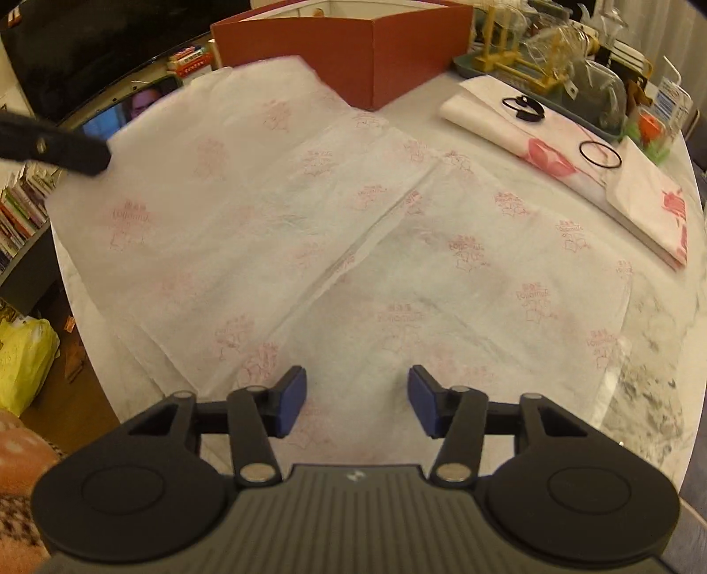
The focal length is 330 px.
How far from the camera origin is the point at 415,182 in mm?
243

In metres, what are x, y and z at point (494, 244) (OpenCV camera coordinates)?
(0.095, -0.040, 0.211)

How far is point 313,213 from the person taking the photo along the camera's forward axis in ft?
0.742

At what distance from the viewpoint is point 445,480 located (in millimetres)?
54

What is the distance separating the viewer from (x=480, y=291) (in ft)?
0.635

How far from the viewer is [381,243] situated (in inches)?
8.42

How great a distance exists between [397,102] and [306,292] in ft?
0.845

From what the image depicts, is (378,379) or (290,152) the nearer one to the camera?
(378,379)

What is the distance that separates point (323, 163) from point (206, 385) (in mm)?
187

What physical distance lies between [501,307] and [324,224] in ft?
0.422

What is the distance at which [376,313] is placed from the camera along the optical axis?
189 millimetres

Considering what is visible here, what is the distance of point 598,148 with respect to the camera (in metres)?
0.266

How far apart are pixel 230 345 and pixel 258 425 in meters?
0.115

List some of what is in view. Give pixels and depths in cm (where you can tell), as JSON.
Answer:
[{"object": "red open box", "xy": [354, 49], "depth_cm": 24.7}, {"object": "thin white shopping bag", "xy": [398, 247], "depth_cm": 21.2}, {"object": "marble table", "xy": [654, 367]}, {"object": "yellow bag", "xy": [22, 358]}]

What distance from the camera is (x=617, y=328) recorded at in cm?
17.5

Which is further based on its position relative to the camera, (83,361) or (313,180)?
(83,361)

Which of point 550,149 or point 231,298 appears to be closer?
point 231,298

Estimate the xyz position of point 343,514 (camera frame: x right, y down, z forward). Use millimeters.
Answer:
(-2, 34, 45)
